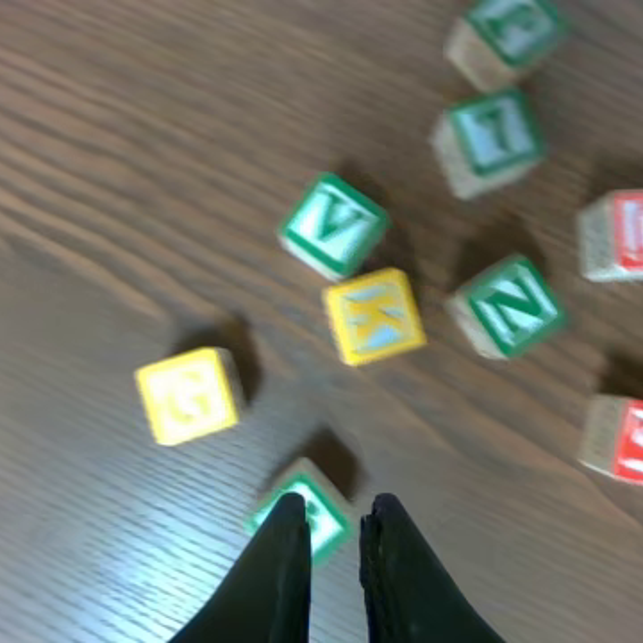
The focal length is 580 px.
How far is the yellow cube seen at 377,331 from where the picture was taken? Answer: Approximately 21.7 cm
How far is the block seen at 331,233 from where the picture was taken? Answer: Approximately 21.9 cm
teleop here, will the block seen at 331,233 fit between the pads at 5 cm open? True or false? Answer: True
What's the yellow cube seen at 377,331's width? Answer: Approximately 3.2 cm
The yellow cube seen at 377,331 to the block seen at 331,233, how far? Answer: Approximately 4.1 cm
